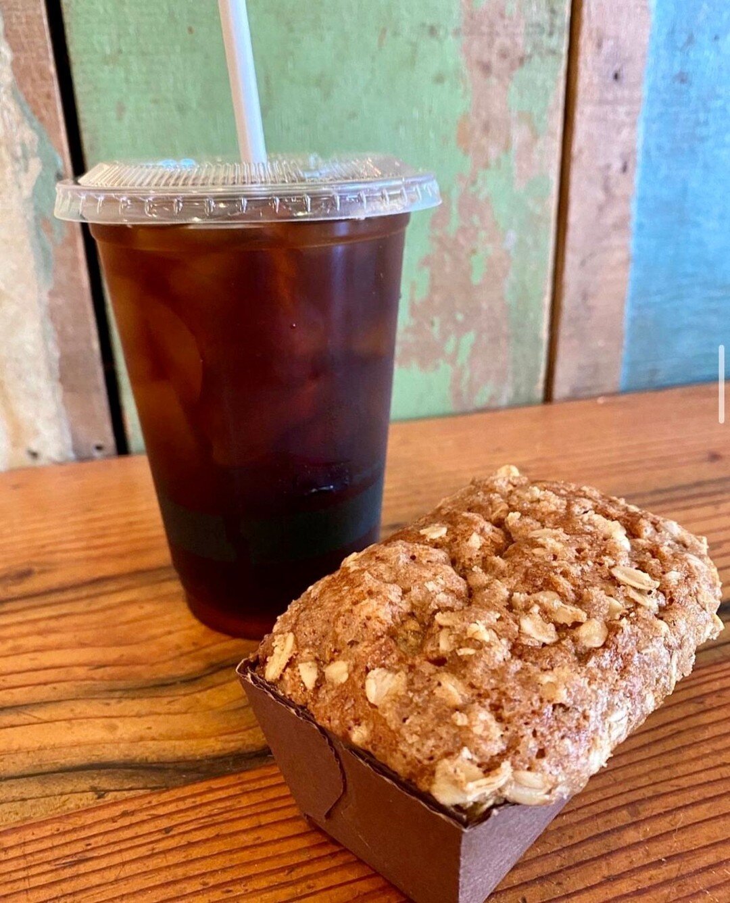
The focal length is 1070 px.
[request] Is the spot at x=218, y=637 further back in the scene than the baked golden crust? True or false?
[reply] true
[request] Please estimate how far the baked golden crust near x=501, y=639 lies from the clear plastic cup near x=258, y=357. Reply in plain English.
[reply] Straight-line distance, the baked golden crust near x=501, y=639 to the clear plastic cup near x=258, y=357: 10.0 cm.
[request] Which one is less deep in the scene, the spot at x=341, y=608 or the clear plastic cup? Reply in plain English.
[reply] Depth-wise, of the spot at x=341, y=608 and the clear plastic cup, the nearer is the spot at x=341, y=608.
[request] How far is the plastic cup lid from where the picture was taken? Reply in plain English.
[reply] The scene depth at the plastic cup lid is 26.2 cm.
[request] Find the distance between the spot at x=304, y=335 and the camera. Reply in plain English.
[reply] The camera sees the spot at x=304, y=335 at a depth of 28.2 cm.
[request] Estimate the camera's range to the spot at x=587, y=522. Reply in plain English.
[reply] The distance between the lens and the spot at x=587, y=522 is 26.5 cm.
